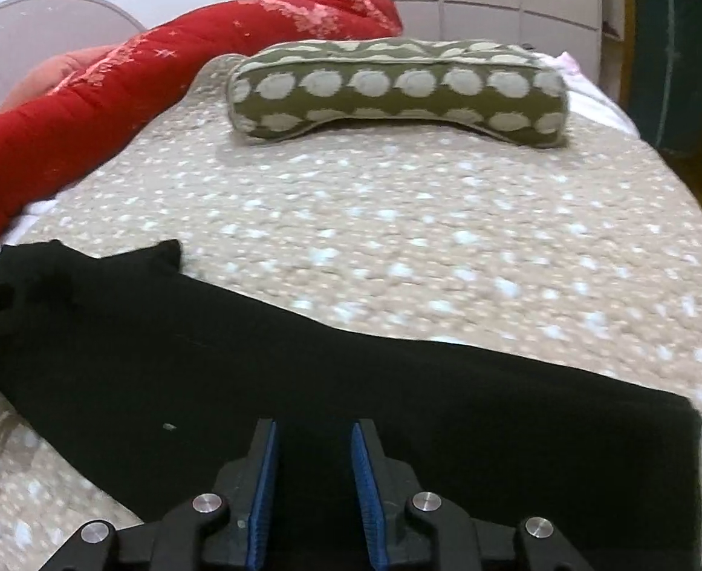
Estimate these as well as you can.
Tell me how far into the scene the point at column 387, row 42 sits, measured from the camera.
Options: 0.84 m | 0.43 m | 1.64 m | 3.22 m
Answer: 0.43 m
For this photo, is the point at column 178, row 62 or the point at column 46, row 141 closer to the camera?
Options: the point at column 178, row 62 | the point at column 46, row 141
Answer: the point at column 46, row 141
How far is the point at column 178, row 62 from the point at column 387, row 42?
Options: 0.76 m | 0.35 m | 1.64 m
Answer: 0.35 m
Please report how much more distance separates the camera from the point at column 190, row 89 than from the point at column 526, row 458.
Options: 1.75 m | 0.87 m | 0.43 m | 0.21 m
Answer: 0.43 m
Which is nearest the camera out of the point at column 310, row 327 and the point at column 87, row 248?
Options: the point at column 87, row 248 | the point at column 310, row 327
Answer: the point at column 310, row 327
